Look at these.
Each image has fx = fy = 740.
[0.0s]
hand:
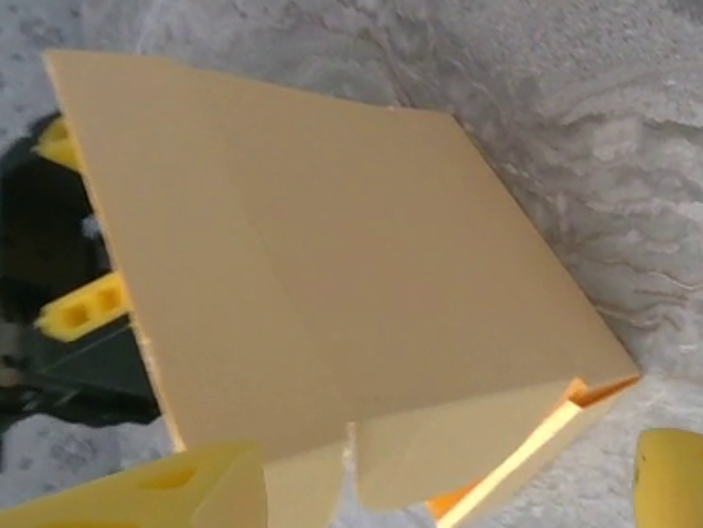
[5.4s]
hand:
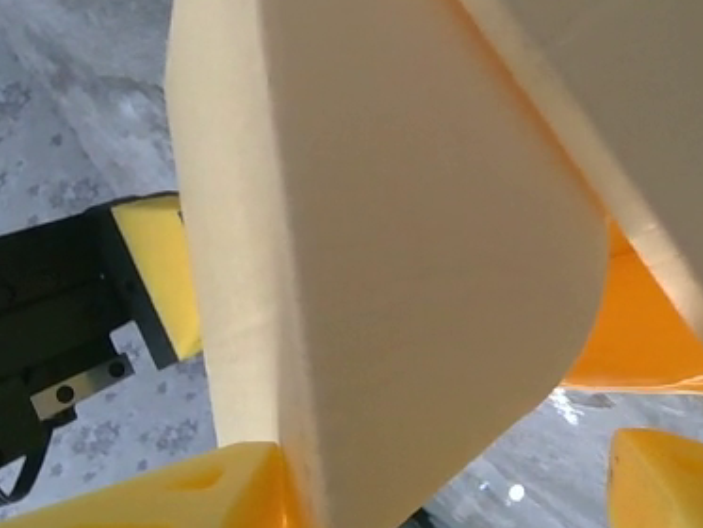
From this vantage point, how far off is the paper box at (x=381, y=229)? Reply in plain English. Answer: Its depth is about 79 mm.
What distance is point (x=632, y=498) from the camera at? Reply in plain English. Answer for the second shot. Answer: Maybe 84 mm.
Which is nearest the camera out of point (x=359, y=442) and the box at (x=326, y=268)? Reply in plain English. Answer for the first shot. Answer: Point (x=359, y=442) is closer to the camera.
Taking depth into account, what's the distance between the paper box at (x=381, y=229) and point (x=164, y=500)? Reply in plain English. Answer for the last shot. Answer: I get 35 mm.
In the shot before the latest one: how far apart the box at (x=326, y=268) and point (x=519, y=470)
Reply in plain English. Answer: Best guess: 121 mm.
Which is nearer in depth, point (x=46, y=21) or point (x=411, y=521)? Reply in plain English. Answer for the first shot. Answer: Point (x=411, y=521) is closer.
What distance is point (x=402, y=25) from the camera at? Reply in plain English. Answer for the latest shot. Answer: About 77 mm.
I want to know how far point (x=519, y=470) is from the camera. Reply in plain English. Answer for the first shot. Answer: Approximately 281 mm.
